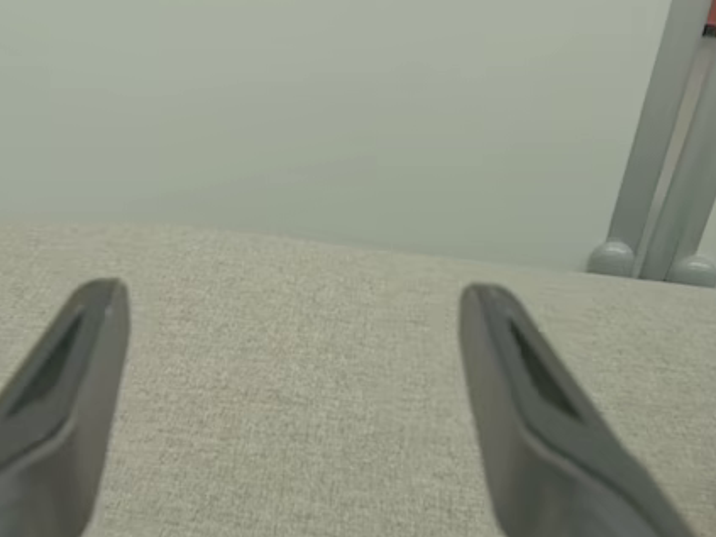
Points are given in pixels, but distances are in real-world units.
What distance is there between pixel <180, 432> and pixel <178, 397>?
2.1 cm

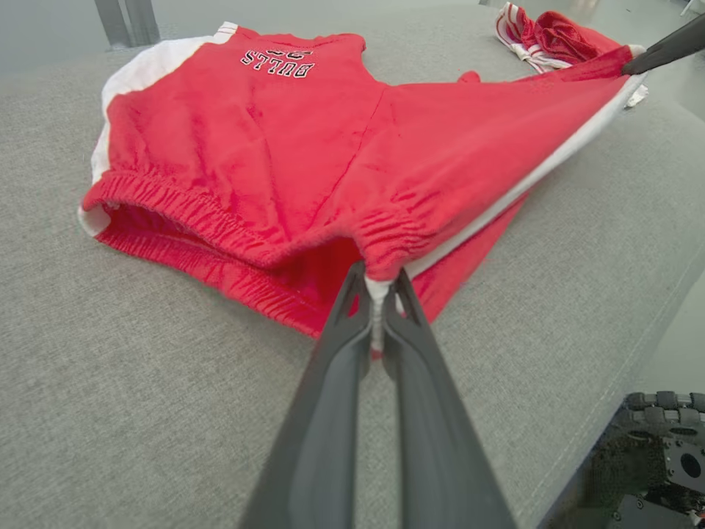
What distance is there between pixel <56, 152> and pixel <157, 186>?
10.3 cm

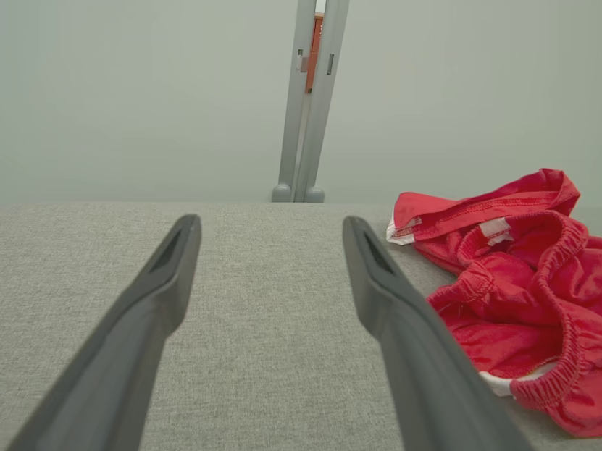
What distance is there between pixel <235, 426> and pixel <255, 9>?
58.6 cm

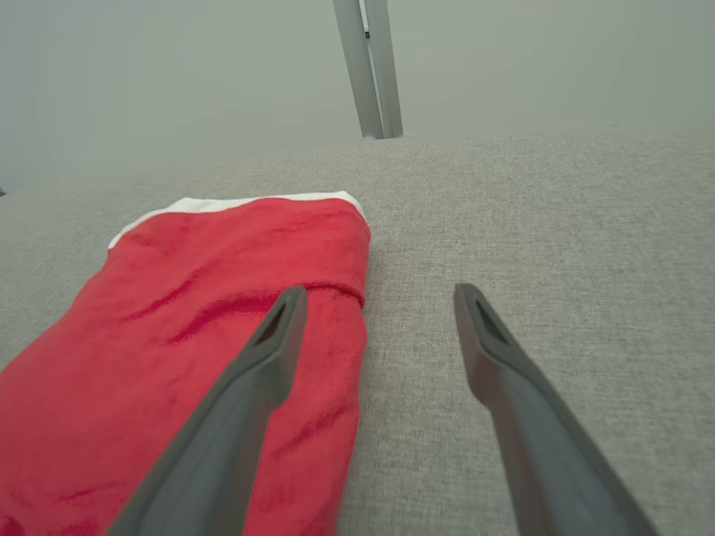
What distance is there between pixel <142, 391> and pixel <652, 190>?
26.2 cm

